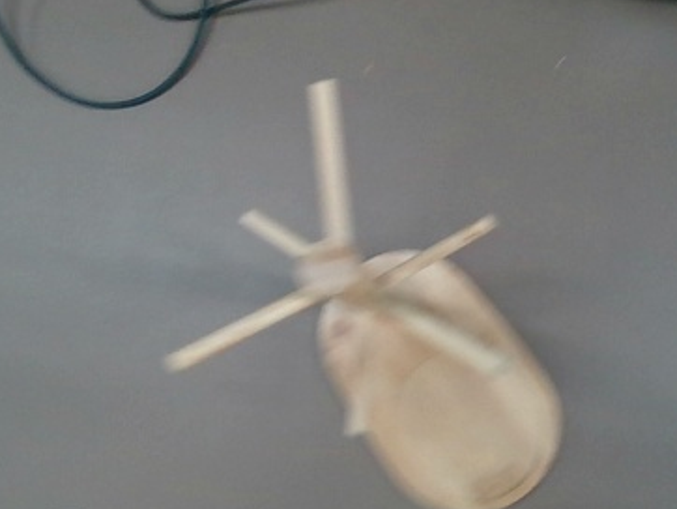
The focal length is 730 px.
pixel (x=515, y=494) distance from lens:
54.4 centimeters
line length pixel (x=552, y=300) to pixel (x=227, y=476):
29.7 centimeters
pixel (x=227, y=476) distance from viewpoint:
58.3 centimeters
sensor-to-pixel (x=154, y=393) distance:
59.9 centimeters
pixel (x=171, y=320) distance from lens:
60.4 centimeters
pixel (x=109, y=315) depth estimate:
61.2 centimeters
